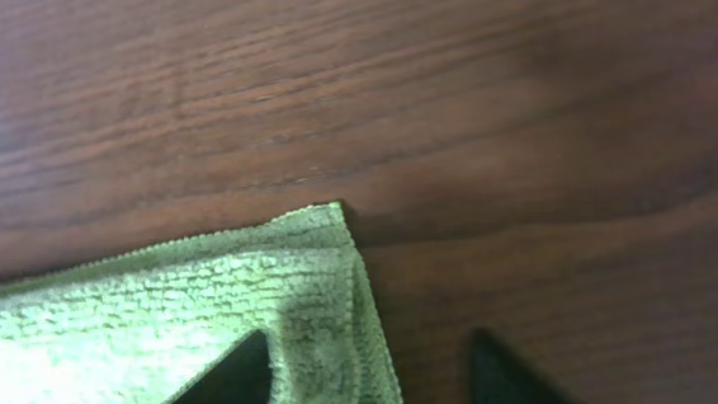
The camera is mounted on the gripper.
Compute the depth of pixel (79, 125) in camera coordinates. It's roughly 17.0 centimeters from the lens.
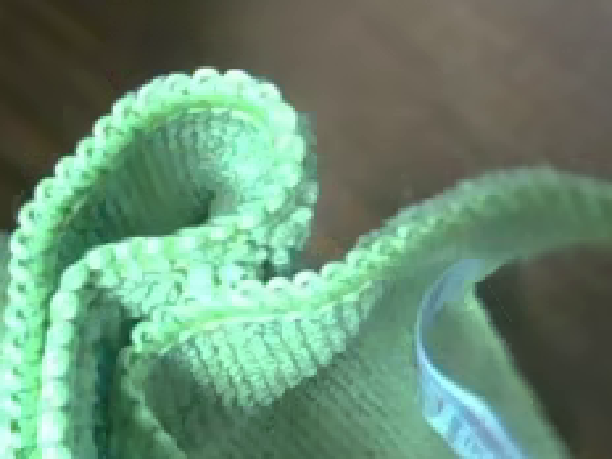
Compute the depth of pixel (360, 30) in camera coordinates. It's roughly 24.6 centimeters from the lens.
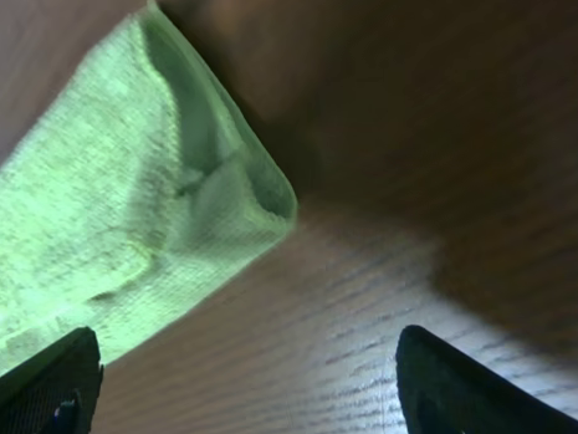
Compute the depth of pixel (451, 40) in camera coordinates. It's roughly 10.9 centimeters from the lens.
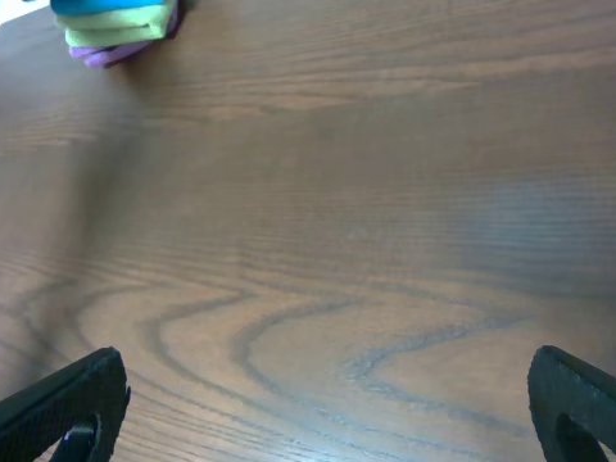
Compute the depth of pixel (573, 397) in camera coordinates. It's roughly 7.5 centimeters from the lens.
